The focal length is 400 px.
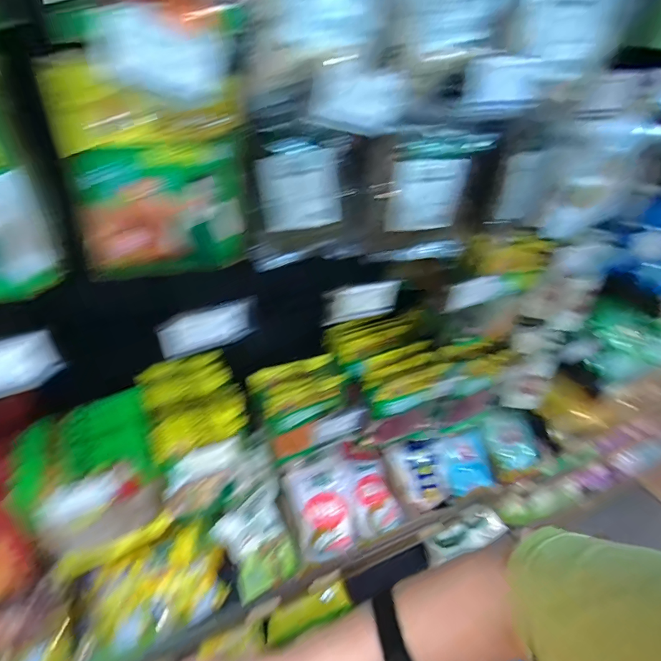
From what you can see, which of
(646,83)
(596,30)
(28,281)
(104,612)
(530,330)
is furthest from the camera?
(530,330)

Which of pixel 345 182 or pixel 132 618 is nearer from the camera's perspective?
pixel 345 182

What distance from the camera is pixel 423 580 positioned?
14.81 inches

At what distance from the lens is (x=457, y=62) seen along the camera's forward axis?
405 millimetres

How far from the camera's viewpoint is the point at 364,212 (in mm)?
540

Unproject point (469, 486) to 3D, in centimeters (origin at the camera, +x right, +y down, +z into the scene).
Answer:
(38.4, 43.3, 110.5)

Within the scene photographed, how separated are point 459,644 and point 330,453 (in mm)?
660

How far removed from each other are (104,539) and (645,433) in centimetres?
213.7

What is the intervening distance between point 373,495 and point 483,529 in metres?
0.682

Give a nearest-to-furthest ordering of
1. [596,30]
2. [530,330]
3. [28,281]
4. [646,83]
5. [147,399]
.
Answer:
1. [28,281]
2. [596,30]
3. [646,83]
4. [147,399]
5. [530,330]

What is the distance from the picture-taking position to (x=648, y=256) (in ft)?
2.954

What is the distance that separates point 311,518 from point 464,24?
3.176 feet

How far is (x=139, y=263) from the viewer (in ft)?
1.447

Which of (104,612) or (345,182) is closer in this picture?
(345,182)

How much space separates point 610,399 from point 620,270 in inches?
17.15

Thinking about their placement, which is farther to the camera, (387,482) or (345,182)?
(387,482)

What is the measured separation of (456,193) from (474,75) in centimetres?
13.3

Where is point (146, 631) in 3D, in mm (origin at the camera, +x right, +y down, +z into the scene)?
(-362, 593, 787)

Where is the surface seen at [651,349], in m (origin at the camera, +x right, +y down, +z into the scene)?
(0.927, 0.055, 1.151)

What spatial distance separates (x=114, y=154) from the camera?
1.220 feet

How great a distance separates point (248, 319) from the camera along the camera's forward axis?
17.03 inches

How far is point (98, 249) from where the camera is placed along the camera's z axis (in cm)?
41.7

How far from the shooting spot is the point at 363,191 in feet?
1.707
